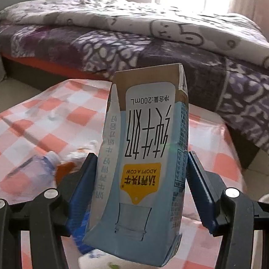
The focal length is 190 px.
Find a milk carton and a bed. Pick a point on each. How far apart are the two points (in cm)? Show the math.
Milk carton: pixel (145, 153), depth ≈ 9.6 cm
Bed: pixel (145, 36), depth ≈ 66.4 cm
Offset in the image plane ≈ 29.7 cm
Depth offset = 66.4 − 9.6 = 56.8 cm
Total distance = √(offset in the image plane² + depth offset²) = √(29.7² + 56.8²) = 64.1 cm
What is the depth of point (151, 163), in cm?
9.2
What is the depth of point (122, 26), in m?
0.70
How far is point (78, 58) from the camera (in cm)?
65.0
